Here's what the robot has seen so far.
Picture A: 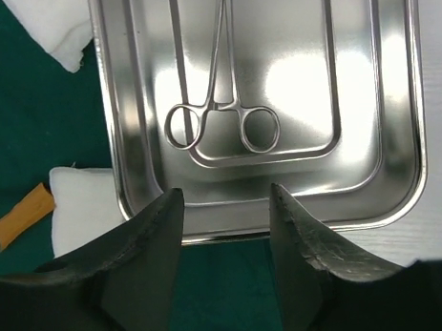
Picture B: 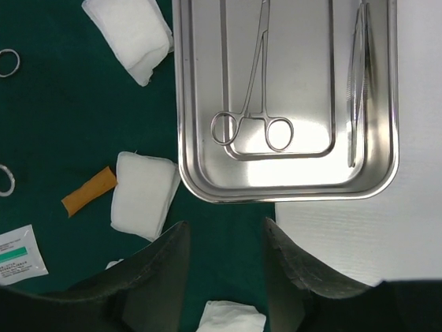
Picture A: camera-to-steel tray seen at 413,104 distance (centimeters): 19
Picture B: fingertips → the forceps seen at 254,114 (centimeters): 14
